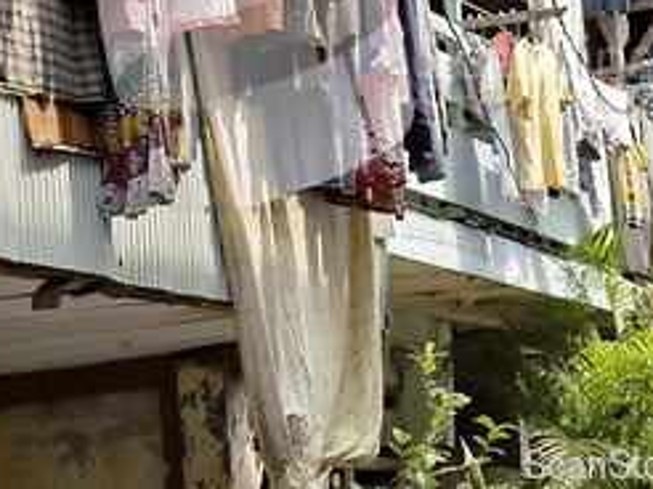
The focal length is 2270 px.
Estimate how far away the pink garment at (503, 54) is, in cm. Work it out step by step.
Edges: (492, 38), (508, 74)
Real size ≈ 22.3 cm
Apparent size = sqrt((508 - 492)^2 + (74 - 38)^2) = 39 px
Distance = focal length * real size / apparent size = 2270 * 22.3 / 39 = 1298.0 cm
